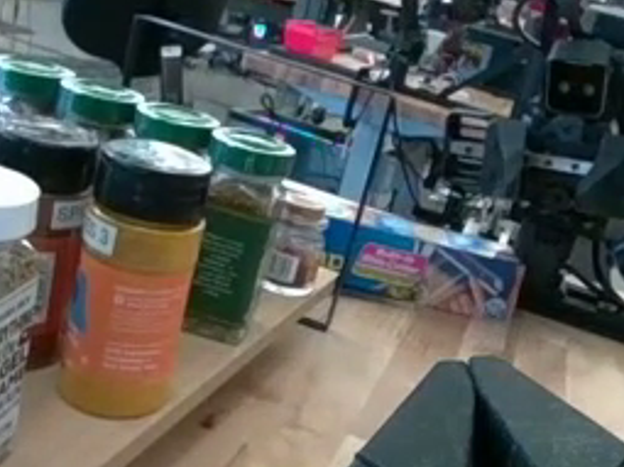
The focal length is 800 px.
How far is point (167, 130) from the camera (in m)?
0.395
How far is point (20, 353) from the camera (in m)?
0.277
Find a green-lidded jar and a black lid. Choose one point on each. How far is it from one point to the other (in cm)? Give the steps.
Green-lidded jar: pixel (250, 155), depth: about 39.7 cm
Black lid: pixel (152, 174), depth: about 29.4 cm
Difference in the image plane: about 2.6 cm
Depth difference = 39.7 - 29.4 = 10.3 cm
Total distance = sqrt(difference in the image plane^2 + depth difference^2) = sqrt(2.6^2 + 10.3^2) = 10.6 cm
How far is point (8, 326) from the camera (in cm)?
26.3
